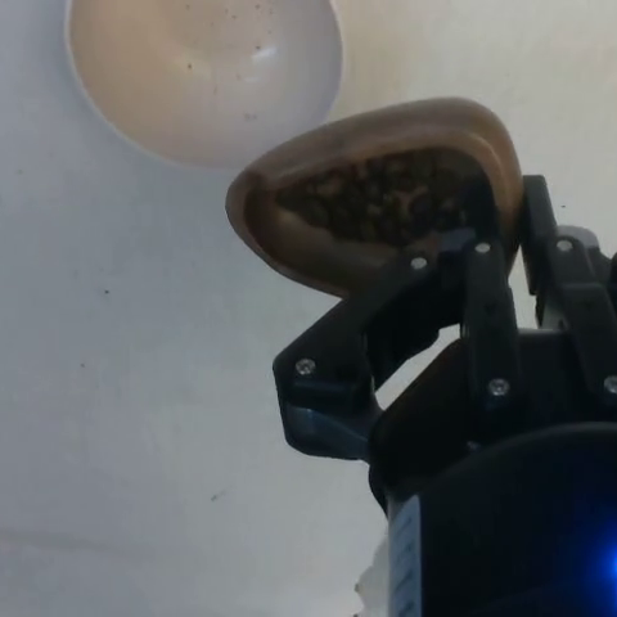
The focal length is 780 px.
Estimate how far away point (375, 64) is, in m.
0.413
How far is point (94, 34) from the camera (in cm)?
34.8
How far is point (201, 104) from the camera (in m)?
0.399
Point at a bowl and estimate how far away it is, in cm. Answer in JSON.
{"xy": [205, 71], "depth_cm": 39.6}
